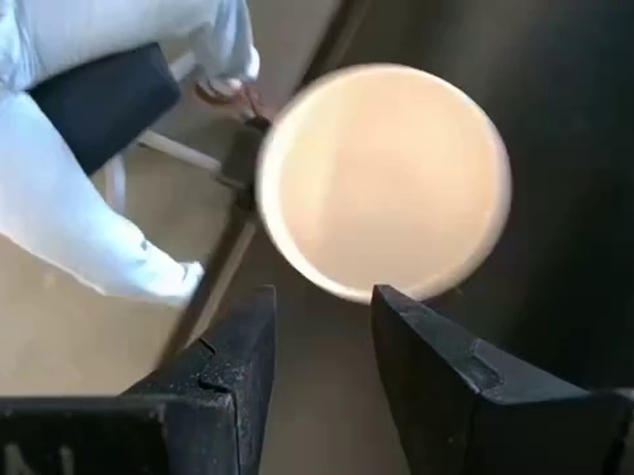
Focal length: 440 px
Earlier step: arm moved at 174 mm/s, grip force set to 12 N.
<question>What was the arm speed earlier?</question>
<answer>174 mm/s</answer>
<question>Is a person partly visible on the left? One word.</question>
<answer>Yes</answer>
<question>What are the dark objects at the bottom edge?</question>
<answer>Black gripper jaws</answer>
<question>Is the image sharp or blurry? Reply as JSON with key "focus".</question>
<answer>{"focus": "blurry"}</answer>
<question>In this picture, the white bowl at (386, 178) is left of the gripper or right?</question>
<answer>right</answer>
